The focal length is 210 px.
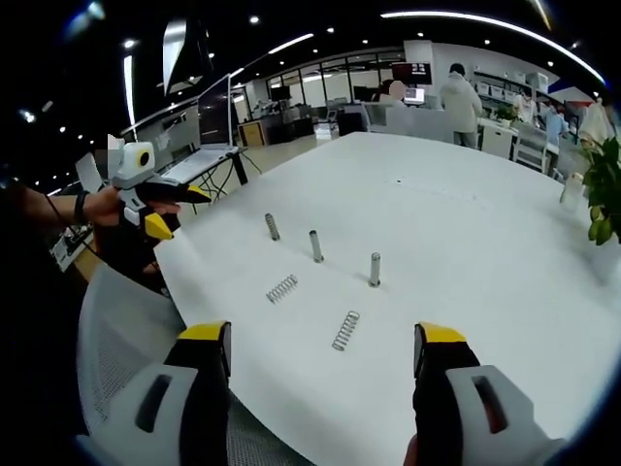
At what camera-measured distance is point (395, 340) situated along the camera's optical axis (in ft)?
0.712

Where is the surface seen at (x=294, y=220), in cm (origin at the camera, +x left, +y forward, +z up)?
(5.4, 45.4, 3.7)

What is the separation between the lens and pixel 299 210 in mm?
489

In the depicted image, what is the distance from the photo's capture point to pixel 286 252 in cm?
37.5

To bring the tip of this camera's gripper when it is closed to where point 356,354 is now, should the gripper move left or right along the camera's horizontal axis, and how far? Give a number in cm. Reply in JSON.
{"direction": "right", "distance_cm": 4.1}

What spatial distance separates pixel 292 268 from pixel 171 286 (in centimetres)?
27.5

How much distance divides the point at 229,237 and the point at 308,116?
5.500 m

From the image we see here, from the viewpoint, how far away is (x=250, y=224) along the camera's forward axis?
1.553ft

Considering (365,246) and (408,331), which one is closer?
(408,331)

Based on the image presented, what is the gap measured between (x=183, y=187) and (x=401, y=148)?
0.833 m

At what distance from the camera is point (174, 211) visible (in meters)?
0.295

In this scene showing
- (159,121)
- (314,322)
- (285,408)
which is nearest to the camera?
(285,408)

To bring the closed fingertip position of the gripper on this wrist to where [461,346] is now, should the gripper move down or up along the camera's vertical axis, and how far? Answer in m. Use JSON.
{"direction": "up", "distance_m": 0.018}

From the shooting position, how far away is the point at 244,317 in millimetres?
276

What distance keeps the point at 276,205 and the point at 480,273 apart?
488mm

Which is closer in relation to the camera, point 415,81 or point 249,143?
point 415,81

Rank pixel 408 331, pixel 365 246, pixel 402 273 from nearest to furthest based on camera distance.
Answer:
pixel 408 331 < pixel 402 273 < pixel 365 246

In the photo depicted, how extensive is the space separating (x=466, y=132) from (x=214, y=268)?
275.2 cm

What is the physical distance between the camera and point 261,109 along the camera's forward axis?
178.31 inches

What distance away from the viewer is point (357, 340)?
228mm

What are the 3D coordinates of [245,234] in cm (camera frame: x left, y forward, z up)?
(16.8, 44.7, 0.7)

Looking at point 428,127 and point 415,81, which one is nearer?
point 428,127

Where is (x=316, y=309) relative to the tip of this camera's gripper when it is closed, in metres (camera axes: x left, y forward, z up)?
(0.007, 0.148, -0.038)

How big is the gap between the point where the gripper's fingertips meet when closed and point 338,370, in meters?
0.120

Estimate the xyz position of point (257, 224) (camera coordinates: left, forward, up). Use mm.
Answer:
(144, 468, 30)

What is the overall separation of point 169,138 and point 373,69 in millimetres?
6001

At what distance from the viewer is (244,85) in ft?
15.201
